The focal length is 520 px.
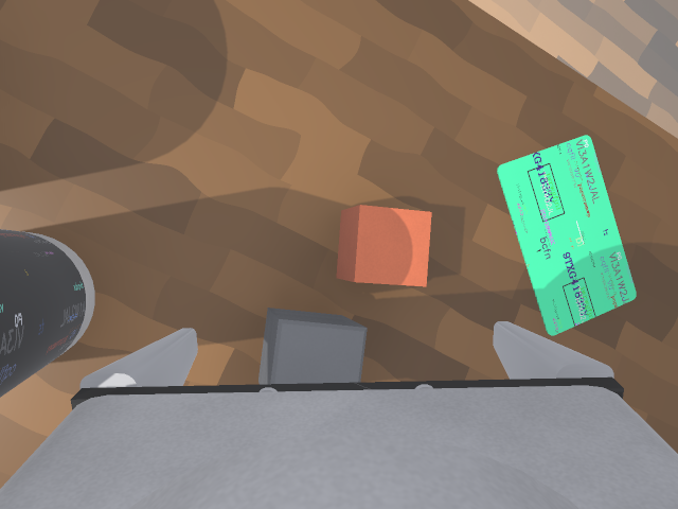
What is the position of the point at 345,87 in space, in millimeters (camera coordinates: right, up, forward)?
(3, 72, 224)

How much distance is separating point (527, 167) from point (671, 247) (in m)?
0.09

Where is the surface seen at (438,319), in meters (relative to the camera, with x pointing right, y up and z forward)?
(0.045, -0.030, 0.235)

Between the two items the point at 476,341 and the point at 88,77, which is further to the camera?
the point at 476,341

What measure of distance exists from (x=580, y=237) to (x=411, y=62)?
0.12 m

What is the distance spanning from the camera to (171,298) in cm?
20.7

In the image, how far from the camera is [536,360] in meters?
0.13

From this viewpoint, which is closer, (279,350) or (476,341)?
(279,350)

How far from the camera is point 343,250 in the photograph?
0.702ft

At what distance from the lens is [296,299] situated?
219 mm

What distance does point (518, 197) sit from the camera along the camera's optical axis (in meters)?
0.24

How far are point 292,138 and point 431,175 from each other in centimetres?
6.5

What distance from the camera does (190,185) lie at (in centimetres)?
20.8

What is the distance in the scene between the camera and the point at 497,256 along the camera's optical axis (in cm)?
24.2

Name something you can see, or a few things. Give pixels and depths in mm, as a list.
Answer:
- block (310, 348): 181 mm
- card (567, 233): 250 mm

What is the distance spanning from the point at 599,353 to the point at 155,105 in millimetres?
235

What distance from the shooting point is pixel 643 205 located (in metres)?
0.26
